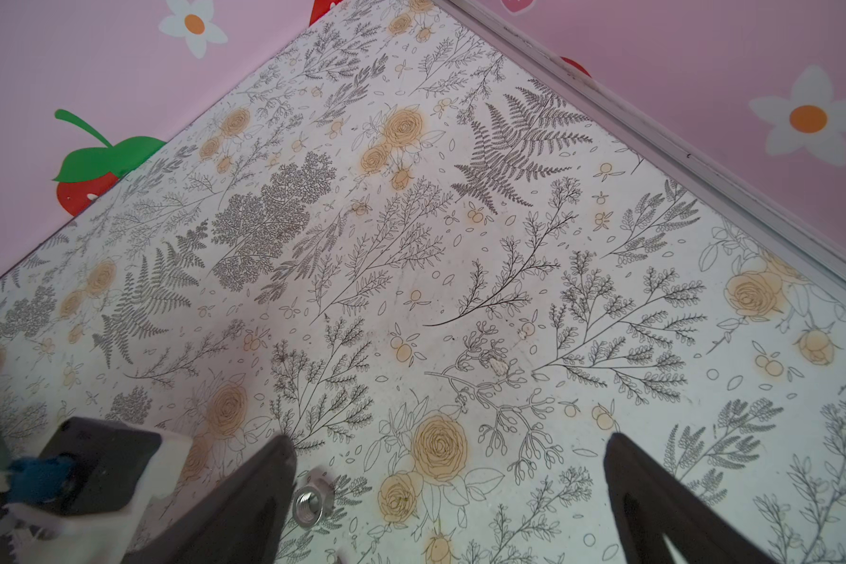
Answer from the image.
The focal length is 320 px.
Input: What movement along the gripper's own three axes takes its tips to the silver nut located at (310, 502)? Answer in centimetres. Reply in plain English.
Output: Travel 9.8cm to the left, 14.4cm down and 6.9cm forward.
